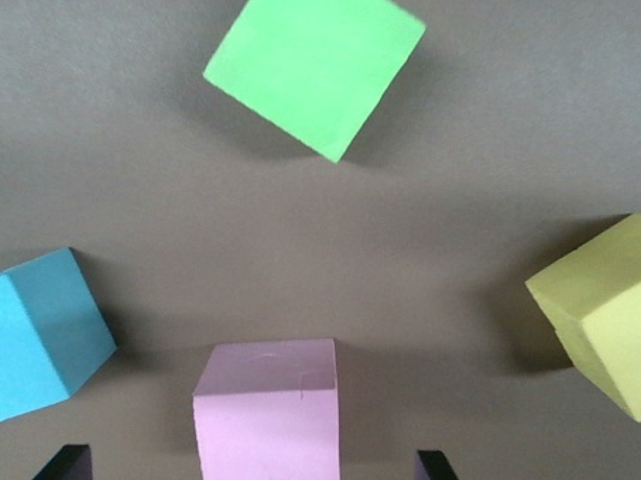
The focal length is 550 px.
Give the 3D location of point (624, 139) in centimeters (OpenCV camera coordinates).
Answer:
(14.7, -4.9, 27.5)

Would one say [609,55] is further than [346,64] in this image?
Yes

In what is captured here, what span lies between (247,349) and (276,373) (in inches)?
1.37

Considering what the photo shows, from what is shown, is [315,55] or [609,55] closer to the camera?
[315,55]

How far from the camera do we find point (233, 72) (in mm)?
206

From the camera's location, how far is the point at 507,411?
30.3cm

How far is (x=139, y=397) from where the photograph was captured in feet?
0.969

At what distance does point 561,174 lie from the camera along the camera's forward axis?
0.912 ft

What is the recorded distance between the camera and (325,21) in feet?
0.668

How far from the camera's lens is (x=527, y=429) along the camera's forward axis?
305 mm

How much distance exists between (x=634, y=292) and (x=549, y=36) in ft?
0.406

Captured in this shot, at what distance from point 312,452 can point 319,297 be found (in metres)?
0.081

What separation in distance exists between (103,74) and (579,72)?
0.742 feet

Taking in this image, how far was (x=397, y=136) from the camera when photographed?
0.272m

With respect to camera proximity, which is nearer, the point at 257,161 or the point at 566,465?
the point at 257,161

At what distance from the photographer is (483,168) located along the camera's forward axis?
0.276 metres

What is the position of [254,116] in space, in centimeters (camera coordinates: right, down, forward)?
(-3.2, -6.0, 26.8)
